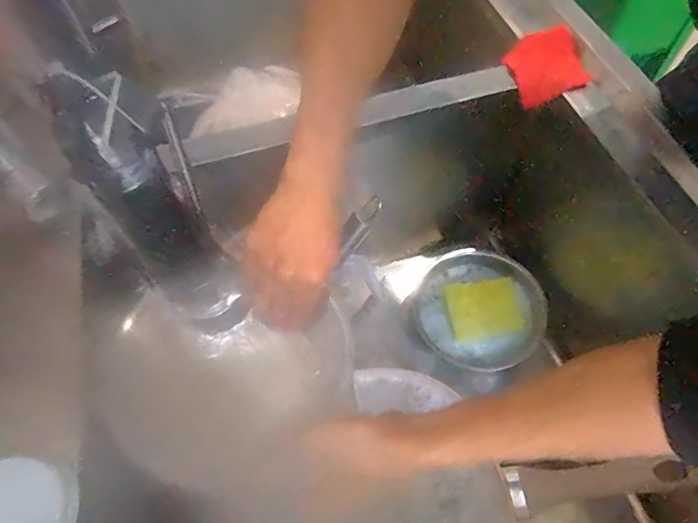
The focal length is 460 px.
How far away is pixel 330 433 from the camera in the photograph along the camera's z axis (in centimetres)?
31.2

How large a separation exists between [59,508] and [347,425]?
19.3 cm

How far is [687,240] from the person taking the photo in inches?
16.03

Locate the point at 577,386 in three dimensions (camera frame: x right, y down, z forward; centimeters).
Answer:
(14.5, 7.9, 28.1)

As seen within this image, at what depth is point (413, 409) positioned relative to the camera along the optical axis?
1.867 feet

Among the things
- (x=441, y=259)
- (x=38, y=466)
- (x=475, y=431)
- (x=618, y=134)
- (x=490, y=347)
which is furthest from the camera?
(x=441, y=259)

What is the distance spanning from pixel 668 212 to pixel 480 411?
0.29m

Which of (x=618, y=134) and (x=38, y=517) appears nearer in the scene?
(x=38, y=517)

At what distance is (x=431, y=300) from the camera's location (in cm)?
64.8

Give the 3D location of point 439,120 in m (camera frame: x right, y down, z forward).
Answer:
(0.098, -0.153, 0.491)

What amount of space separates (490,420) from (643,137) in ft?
1.10

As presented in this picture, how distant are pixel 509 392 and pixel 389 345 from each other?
339 millimetres

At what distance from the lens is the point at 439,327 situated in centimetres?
63.2

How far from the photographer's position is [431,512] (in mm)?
497

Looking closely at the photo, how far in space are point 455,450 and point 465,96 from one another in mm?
360

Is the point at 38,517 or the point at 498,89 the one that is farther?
the point at 498,89

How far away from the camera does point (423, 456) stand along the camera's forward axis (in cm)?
29.1

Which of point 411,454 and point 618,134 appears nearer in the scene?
point 411,454

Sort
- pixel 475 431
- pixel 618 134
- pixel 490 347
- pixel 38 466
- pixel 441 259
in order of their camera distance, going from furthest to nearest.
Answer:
pixel 441 259 → pixel 490 347 → pixel 618 134 → pixel 38 466 → pixel 475 431

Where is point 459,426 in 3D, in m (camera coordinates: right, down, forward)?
(0.073, 0.109, 0.298)

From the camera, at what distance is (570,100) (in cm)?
47.9

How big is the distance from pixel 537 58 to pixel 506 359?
37.0 centimetres

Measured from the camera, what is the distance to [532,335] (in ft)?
1.90
